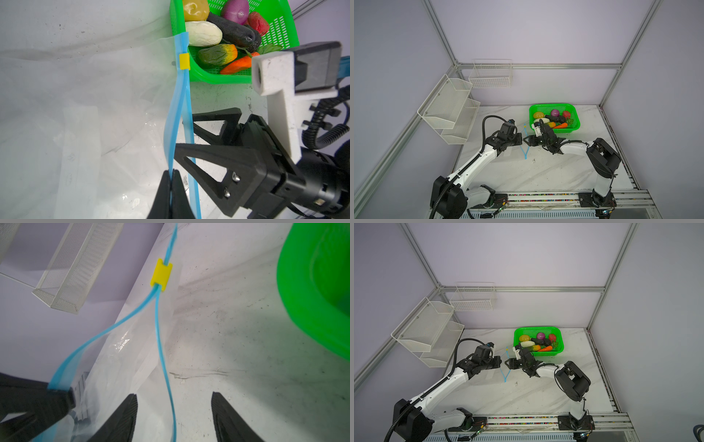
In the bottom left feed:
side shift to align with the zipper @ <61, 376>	Left 2.8in
